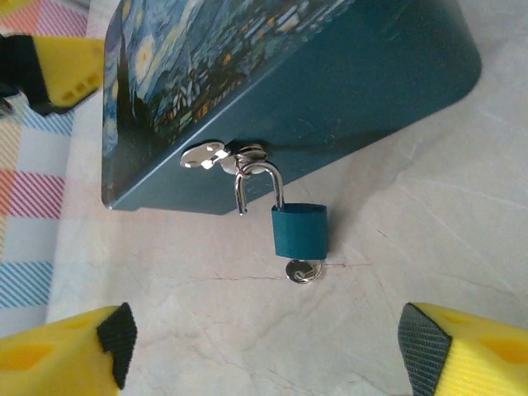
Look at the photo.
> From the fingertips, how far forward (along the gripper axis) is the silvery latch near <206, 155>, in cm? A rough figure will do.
The silvery latch near <206, 155> is 5 cm ahead.
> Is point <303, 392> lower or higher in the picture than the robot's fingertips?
Point <303, 392> is lower in the picture.
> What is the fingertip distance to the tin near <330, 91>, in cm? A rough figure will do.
I estimate 7 cm.
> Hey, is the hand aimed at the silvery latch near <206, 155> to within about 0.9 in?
no
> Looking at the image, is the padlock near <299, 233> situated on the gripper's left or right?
Hmm, right.
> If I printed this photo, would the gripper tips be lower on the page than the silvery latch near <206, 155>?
Yes.
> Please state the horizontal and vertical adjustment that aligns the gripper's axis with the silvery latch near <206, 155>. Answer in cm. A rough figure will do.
It's 2 cm to the left and 3 cm up.
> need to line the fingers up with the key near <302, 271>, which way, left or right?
Right, as far as I can tell.
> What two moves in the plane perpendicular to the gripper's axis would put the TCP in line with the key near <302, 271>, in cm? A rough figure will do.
In gripper coordinates, pointing the fingers straight at the key near <302, 271> calls for a shift of 2 cm to the right and 3 cm down.
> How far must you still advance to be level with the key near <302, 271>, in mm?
57 mm or so.
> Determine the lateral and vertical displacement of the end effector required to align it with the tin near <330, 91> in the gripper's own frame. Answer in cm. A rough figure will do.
Aligning the claw with the tin near <330, 91> in the end effector's frame takes 2 cm to the right and 6 cm up.
